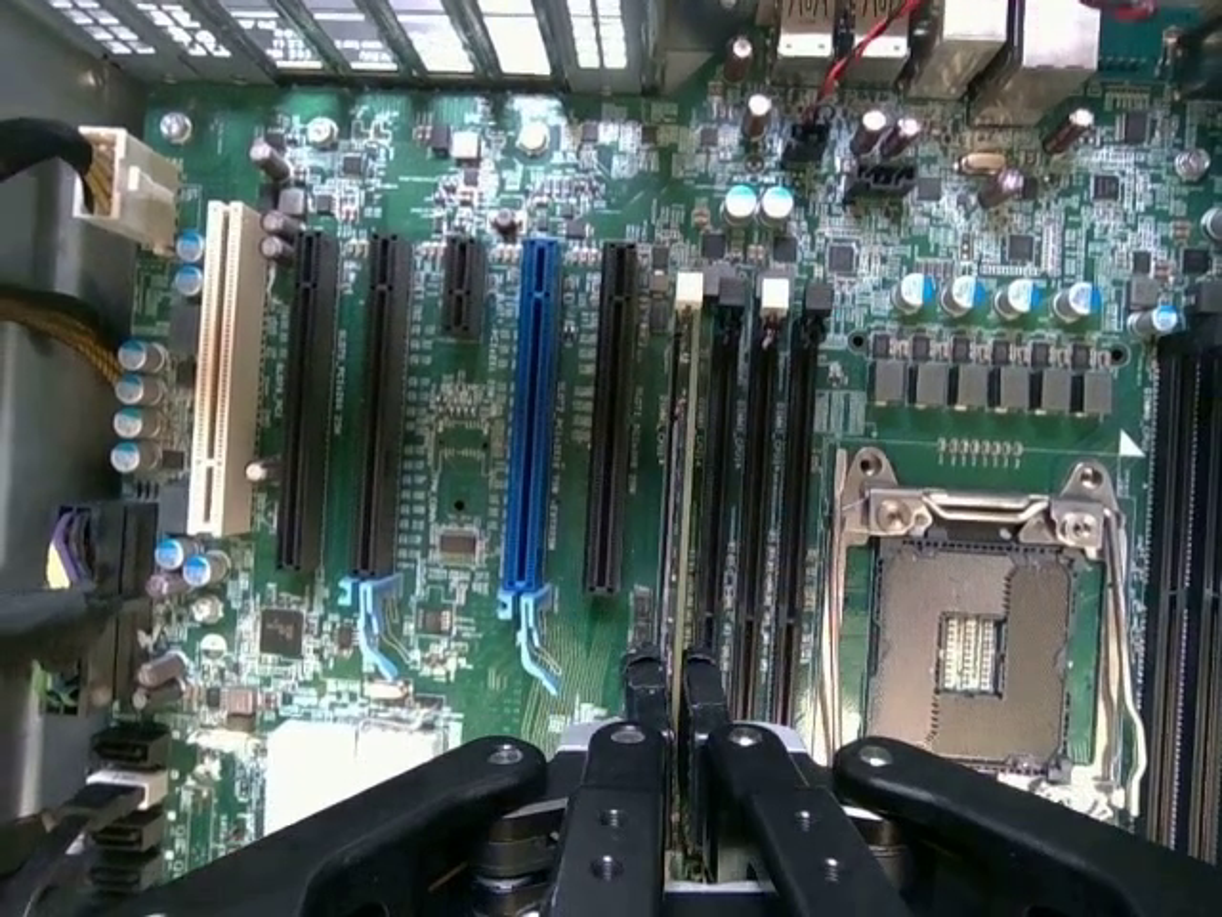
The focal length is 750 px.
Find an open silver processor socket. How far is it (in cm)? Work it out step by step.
Position in the image: (974, 640)
Edge pixels: (820, 622), (1127, 641)
Size in pixels = √((1127 - 820)² + (641 - 622)²) = 308 px
Real size ≈ 7.9 cm
Distance = focal length · real size / size in pixels = 750 · 7.9 / 308 = 19.2 cm
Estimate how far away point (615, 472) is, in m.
0.197
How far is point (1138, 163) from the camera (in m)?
0.195
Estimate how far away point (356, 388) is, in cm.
20.6
